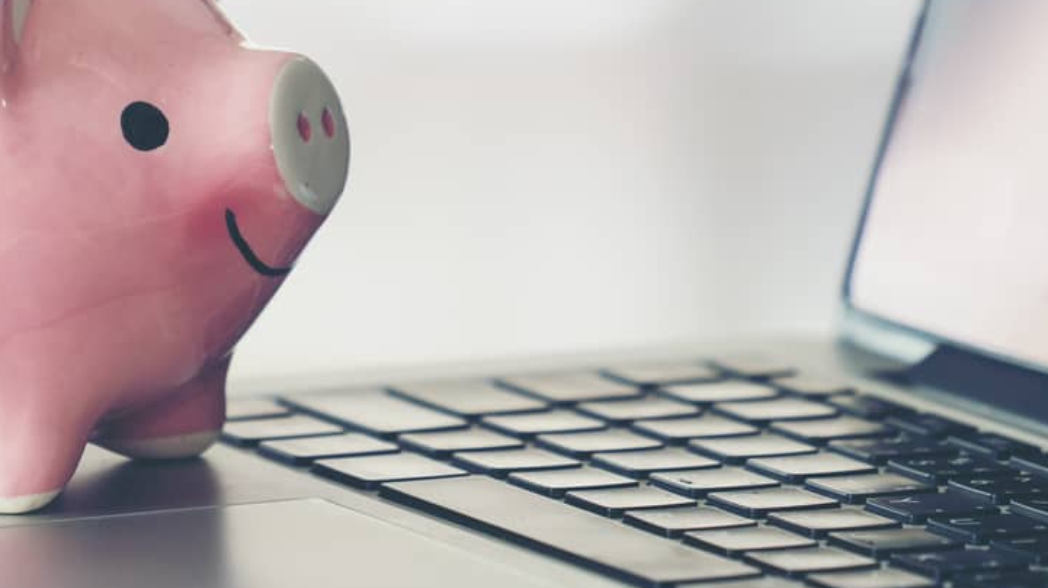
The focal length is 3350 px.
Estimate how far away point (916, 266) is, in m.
0.51
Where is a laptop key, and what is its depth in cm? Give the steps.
Location: (570, 532)
Edges: (393, 485), (756, 574)
Apparent span = √((756 − 393)² + (574 − 485)²) = 374 px
True span ≈ 4.6 cm
Distance = focal length × true span / apparent span = 3350 × 4.6 / 374 = 41.2 cm
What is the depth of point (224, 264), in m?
0.44
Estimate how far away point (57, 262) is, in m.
0.43
